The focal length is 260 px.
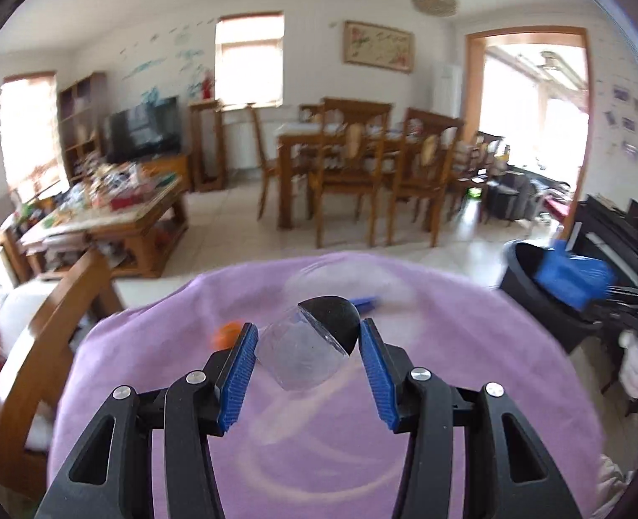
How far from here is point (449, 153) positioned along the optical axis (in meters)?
1.57

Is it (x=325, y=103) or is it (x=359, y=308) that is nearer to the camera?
(x=359, y=308)

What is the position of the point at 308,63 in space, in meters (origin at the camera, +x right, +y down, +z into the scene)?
(-0.103, -2.541, 2.667)

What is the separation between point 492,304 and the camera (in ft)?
0.97

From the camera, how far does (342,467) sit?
14.7 centimetres

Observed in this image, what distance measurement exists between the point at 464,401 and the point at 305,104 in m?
3.46

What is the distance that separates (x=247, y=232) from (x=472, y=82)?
3.66m

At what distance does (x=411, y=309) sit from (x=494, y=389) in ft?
0.79

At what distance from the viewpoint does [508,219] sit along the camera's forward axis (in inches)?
104.33

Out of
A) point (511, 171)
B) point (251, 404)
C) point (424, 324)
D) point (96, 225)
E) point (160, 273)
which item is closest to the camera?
point (251, 404)

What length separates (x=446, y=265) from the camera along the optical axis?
1.78m

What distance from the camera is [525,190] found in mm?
2428

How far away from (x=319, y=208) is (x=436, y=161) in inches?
36.43

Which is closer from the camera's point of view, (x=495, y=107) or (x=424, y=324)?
(x=424, y=324)

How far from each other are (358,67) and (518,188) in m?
2.58

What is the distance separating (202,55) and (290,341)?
149.07 inches

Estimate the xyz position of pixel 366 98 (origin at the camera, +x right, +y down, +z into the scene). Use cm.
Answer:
(66.8, -218.5, 301.5)

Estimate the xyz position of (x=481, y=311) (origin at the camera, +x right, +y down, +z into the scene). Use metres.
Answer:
(0.213, 0.066, 0.287)

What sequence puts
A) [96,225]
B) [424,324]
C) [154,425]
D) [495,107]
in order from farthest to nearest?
1. [495,107]
2. [96,225]
3. [424,324]
4. [154,425]

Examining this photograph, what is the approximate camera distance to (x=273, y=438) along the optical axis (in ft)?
0.54

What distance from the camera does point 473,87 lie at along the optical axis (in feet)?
8.55

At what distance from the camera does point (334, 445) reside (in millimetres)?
163
